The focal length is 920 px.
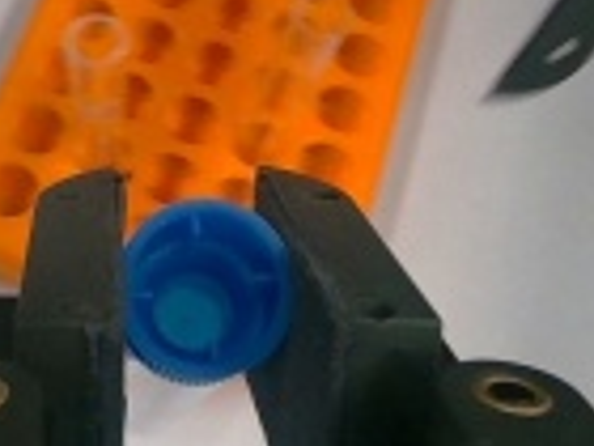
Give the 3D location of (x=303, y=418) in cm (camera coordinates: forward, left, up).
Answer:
(8.8, 0.0, -1.8)

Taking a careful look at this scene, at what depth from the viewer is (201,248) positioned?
94mm

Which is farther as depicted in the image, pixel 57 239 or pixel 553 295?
pixel 553 295

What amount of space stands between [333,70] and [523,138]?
10.2 cm

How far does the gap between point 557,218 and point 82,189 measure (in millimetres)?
290

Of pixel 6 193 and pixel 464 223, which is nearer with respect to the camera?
pixel 6 193

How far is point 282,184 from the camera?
11.2 centimetres

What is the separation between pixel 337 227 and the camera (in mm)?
97

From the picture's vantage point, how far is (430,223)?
36.0cm

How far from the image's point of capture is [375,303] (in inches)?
3.24

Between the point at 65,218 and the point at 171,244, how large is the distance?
1.2cm

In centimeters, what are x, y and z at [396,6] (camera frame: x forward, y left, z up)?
(33.1, -3.3, 7.5)

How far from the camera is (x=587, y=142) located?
389 millimetres

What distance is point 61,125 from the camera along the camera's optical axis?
287 millimetres

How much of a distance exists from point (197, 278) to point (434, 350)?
0.026 meters

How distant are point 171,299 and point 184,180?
20.0 centimetres

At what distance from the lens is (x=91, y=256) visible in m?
0.087

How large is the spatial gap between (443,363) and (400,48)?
0.836 ft

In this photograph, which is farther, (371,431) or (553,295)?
(553,295)

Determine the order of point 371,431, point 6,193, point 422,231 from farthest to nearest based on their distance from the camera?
point 422,231 → point 6,193 → point 371,431

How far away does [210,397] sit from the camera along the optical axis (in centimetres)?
31.6

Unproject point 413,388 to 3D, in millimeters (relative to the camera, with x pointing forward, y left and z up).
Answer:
(81, -9, -14)

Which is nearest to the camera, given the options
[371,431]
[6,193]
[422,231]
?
[371,431]
